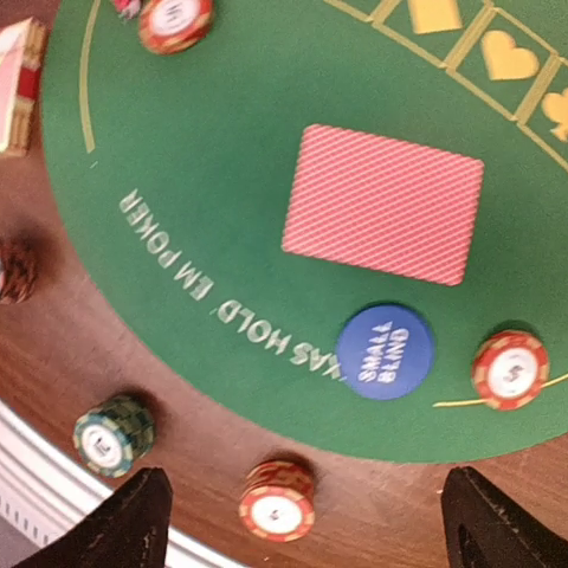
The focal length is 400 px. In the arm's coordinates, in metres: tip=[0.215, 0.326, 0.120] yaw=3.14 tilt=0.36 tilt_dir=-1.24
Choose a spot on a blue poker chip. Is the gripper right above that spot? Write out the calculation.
Blue poker chip: pixel (385, 346)
Where the gripper would land: (332, 374)
Offset right in the image ≈ 0.026 m
Offset up in the image ≈ 0.015 m
Image right, in the arm's axes = (cos(yaw), sin(yaw)) = (cos(3.14), sin(3.14)) = (-1.000, 0.002)
Image up, in the arm's axes = (-sin(yaw), cos(yaw)) = (-0.002, -1.000)
Move = offset right × image right + offset up × image up = 0.026 × (-1.000, 0.002) + 0.015 × (-0.002, -1.000) = (-0.026, -0.015) m
New position = tip + move = (0.215, 0.326) + (-0.026, -0.015) = (0.189, 0.311) m
Distance to move = √((-0.026)² + (-0.015)²) = 0.030 m
Lined up (within 0.02 m)? 0.030 ≥ 0.02, so no
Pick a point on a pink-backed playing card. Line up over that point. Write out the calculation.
Pink-backed playing card: pixel (382, 204)
Where the gripper would land: (332, 374)
Offset right in the image ≈ 0.026 m
Offset up in the image ≈ 0.084 m
Image right, in the arm's axes = (cos(yaw), sin(yaw)) = (cos(3.14), sin(3.14)) = (-1.000, 0.002)
Image up, in the arm's axes = (-sin(yaw), cos(yaw)) = (-0.002, -1.000)
Move = offset right × image right + offset up × image up = 0.026 × (-1.000, 0.002) + 0.084 × (-0.002, -1.000) = (-0.026, -0.084) m
New position = tip + move = (0.215, 0.326) + (-0.026, -0.084) = (0.189, 0.242) m
Distance to move = √((-0.026)² + (-0.084)²) = 0.088 m
Lined up before the move (within 0.02 m)? 0.088 ≥ 0.02, so no
